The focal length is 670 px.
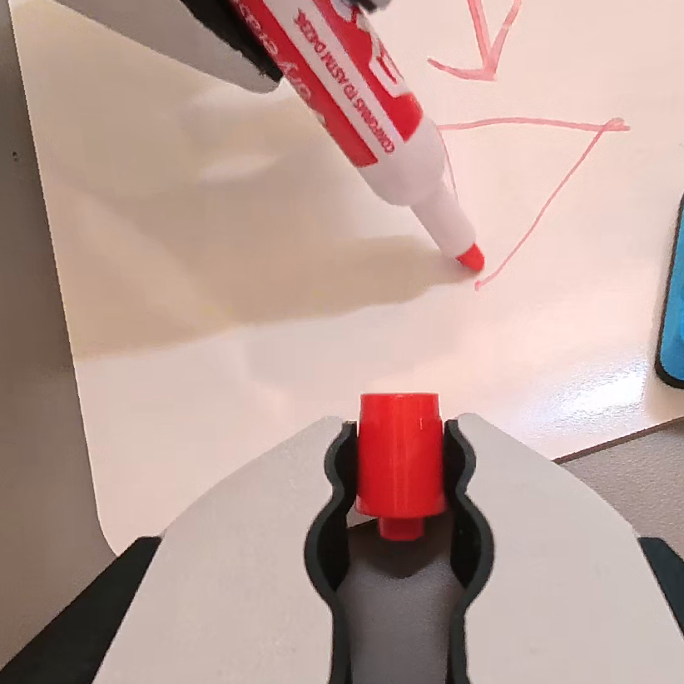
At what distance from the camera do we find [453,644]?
0.237ft

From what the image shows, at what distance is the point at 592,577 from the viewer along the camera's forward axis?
0.081 meters

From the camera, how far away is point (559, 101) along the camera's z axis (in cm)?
17.4

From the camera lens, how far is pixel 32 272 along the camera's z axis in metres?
0.195

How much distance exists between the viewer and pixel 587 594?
78 millimetres

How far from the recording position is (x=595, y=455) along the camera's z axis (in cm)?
13.8

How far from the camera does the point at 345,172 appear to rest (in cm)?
18.2
